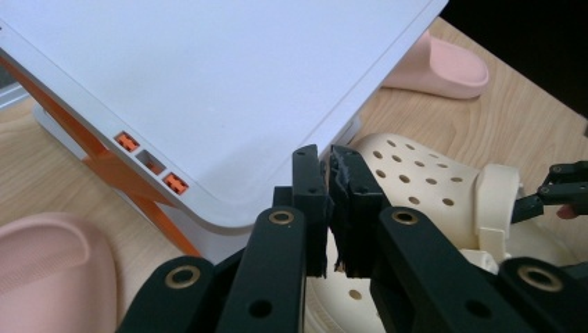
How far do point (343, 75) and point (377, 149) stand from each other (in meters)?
0.138

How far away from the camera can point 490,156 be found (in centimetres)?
39.5

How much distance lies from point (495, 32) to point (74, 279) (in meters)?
0.768

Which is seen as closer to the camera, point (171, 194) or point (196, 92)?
point (171, 194)

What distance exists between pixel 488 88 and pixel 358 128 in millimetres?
254

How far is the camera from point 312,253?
0.081 m

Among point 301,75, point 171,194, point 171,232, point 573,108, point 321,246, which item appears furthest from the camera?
point 573,108

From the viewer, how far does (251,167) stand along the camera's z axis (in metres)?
0.131

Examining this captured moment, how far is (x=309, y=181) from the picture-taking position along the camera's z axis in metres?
0.083

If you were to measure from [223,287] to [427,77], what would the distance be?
409 millimetres

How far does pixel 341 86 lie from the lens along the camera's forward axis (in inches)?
6.44

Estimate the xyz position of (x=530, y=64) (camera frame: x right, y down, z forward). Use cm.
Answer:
(47.0, -20.3, 59.3)

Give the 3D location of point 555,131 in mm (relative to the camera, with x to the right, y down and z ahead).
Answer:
(390, -53, 446)

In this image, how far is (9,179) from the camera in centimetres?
26.4

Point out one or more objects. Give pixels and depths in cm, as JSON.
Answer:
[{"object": "white box", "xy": [208, 89], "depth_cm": 14.4}]

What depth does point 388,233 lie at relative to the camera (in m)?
0.067

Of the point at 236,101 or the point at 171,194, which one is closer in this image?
the point at 171,194

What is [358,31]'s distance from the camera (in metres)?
0.187
